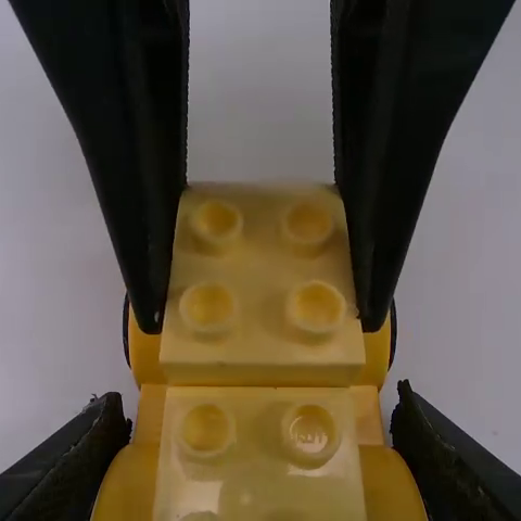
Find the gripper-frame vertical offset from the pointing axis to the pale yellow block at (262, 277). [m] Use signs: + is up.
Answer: 0.038
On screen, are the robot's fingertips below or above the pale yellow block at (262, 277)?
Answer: below
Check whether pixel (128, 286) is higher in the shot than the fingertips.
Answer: yes
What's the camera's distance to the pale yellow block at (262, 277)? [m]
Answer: 0.075
